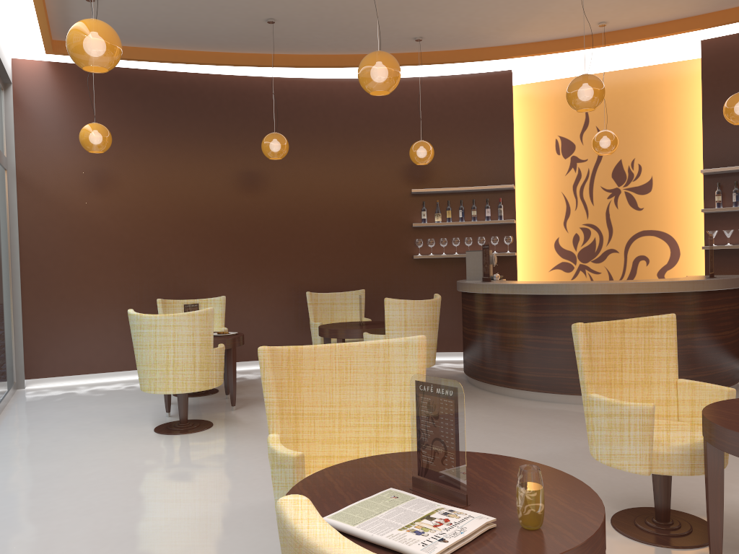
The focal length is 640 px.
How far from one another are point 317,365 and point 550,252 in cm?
683

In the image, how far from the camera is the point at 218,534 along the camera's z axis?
3.20 m

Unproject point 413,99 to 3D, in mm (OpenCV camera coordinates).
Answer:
(594, -2382, 8569)

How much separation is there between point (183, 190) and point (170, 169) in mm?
298

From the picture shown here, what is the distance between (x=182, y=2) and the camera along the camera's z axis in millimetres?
6414

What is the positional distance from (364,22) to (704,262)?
17.0 feet

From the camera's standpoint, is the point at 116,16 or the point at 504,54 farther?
the point at 504,54

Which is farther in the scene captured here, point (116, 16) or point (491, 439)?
point (116, 16)

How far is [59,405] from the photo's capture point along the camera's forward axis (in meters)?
6.43

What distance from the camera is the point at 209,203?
8.16 m

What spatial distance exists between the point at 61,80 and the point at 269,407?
6.58 metres

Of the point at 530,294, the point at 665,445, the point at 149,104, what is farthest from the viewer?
the point at 149,104

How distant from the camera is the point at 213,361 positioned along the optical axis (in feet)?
17.1

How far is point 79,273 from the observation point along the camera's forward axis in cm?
762

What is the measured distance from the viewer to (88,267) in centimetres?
765

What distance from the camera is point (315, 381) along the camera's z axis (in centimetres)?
276

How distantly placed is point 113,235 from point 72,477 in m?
4.21

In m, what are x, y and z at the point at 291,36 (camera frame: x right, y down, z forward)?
(-0.91, -2.80, 7.45)

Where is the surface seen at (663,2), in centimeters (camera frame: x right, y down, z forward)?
(312, -291, 678)

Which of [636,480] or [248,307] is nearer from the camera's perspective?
[636,480]

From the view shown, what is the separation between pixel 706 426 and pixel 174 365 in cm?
378

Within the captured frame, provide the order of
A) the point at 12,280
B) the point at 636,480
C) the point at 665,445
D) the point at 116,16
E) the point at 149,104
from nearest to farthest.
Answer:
the point at 665,445
the point at 636,480
the point at 116,16
the point at 12,280
the point at 149,104

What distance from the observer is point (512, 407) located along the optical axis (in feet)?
18.8
